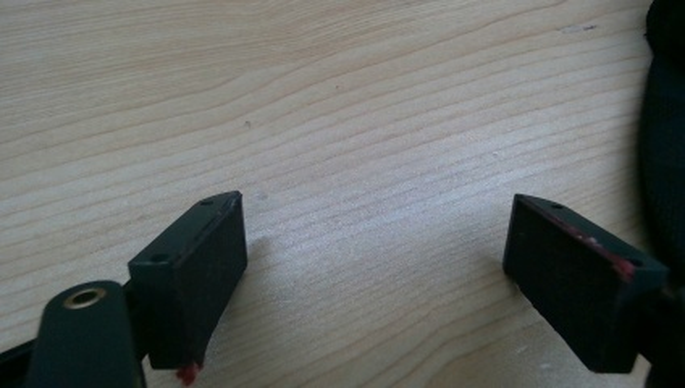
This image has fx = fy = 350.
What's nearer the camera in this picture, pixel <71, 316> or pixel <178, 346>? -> In the comparison between pixel <71, 316> and pixel <178, 346>, the closer to the camera is pixel <71, 316>.
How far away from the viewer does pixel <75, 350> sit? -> Seen from the camera, pixel <75, 350> lies at a depth of 56 millimetres.
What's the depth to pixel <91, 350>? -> Pixel <91, 350> lies at roughly 56 millimetres from the camera.
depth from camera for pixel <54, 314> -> From the viewpoint of this photo, pixel <54, 314> is 63 millimetres away.
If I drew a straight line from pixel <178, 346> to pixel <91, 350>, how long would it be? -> Pixel <91, 350> lies at a distance from pixel <178, 346> of about 33 millimetres.
